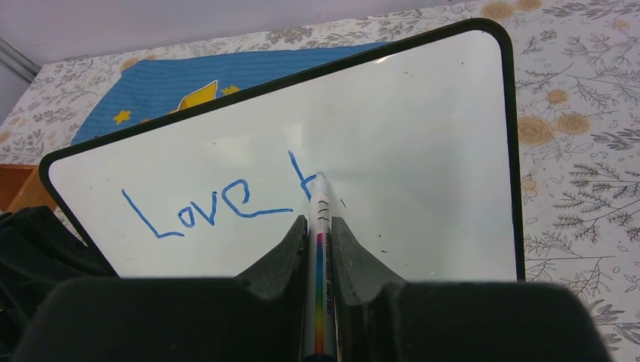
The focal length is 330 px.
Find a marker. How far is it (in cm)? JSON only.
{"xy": [318, 335], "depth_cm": 8.4}
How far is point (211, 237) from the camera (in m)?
0.227
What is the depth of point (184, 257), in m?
0.237
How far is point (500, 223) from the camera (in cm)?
20.9
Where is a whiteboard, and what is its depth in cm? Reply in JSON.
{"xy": [392, 120], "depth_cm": 18.6}
